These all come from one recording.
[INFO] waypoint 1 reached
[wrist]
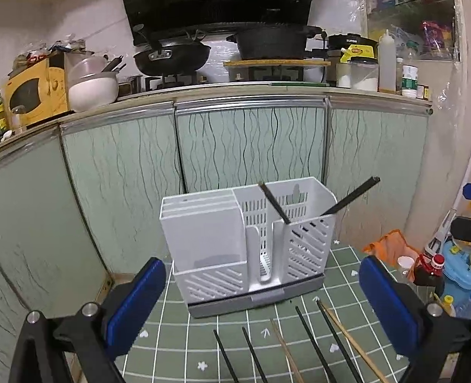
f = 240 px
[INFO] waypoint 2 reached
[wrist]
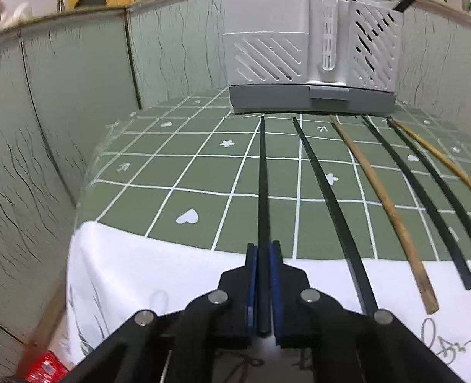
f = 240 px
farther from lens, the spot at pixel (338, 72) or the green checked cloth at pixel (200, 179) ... the spot at pixel (338, 72)
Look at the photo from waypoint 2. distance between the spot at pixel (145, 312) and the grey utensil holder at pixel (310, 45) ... 30.7 cm
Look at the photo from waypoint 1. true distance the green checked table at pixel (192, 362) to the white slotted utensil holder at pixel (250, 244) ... 19.9 cm
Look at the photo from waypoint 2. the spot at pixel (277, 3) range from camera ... 22.1 cm
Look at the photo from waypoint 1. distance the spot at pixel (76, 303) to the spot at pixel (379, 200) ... 119.9 cm
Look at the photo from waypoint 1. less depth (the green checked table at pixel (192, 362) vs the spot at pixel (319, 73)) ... the green checked table at pixel (192, 362)
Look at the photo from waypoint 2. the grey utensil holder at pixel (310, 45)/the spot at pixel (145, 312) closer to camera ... the spot at pixel (145, 312)
